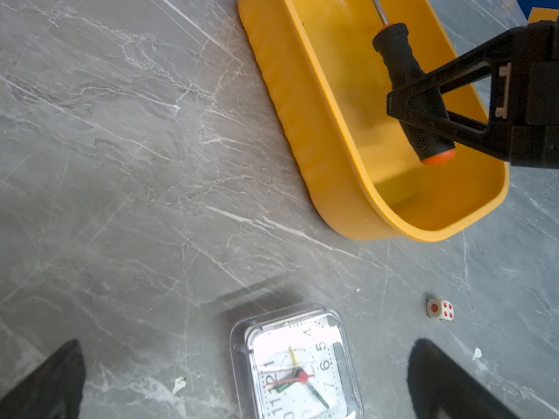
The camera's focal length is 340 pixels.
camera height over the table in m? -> The camera is at 0.197 metres.
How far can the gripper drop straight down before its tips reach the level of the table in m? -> I'd estimate 0.100 metres.
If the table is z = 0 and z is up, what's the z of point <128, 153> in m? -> It's 0.000 metres up.
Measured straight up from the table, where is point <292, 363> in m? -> Its height is 0.024 metres.
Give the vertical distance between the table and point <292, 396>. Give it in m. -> Its height is 0.025 metres.
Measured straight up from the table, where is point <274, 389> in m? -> Its height is 0.022 metres.
